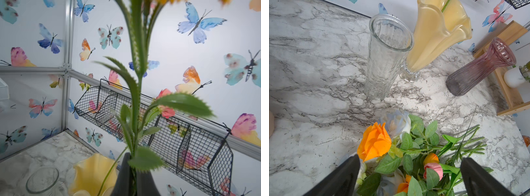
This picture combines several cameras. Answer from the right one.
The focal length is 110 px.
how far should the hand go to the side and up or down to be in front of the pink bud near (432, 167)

right: 5.0 cm and down: 14.2 cm

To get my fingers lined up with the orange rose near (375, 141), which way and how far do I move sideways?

left: 5.9 cm

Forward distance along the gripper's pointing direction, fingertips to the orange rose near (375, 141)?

approx. 7.7 cm

